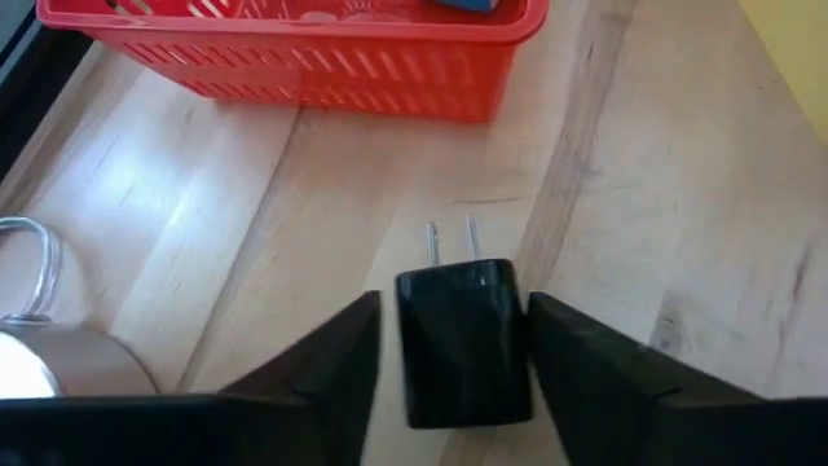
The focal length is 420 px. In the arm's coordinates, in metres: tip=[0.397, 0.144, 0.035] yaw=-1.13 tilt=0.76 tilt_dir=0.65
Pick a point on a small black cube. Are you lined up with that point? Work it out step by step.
Small black cube: pixel (462, 343)
Where the gripper would land if lowered straight down: (456, 310)
Error right in the image: about 0.001 m
Error up in the image: about -0.009 m
Image right, in the arm's axes = (cos(yaw), sin(yaw)) = (cos(-1.13), sin(-1.13)) = (0.427, -0.904)
Image up, in the arm's axes = (-sin(yaw), cos(yaw)) = (0.904, 0.427)
Move = error right * image right + error up * image up = 0.001 * (0.427, -0.904) + (-0.009) * (0.904, 0.427) = (-0.008, -0.005) m
Goal = tip + move = (0.397, 0.144) + (-0.008, -0.005) = (0.389, 0.139) m
Distance to move = sqrt((-0.008)^2 + (-0.005)^2) = 0.009 m
Lined up (within 0.02 m)? 0.009 < 0.02, so yes
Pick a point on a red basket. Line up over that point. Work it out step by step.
Red basket: pixel (298, 58)
Where the gripper would land if lowered straight down: (456, 310)
Error right in the image: about -0.044 m
Error up in the image: about 0.076 m
Image right, in the arm's axes = (cos(yaw), sin(yaw)) = (cos(-1.13), sin(-1.13)) = (0.427, -0.904)
Image up, in the arm's axes = (-sin(yaw), cos(yaw)) = (0.904, 0.427)
Move = error right * image right + error up * image up = -0.044 * (0.427, -0.904) + 0.076 * (0.904, 0.427) = (0.050, 0.072) m
Goal = tip + move = (0.397, 0.144) + (0.050, 0.072) = (0.447, 0.216) m
Distance to move = sqrt(0.050^2 + 0.072^2) = 0.088 m
Lined up already (within 0.02 m)? 0.088 >= 0.02, so no
